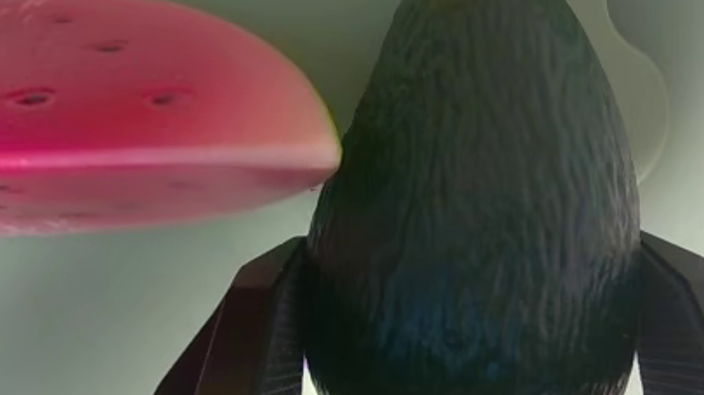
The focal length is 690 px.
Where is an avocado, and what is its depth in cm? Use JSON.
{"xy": [474, 243], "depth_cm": 10.1}
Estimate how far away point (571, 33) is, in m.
0.110
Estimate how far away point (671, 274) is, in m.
0.115
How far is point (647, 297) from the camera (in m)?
0.120
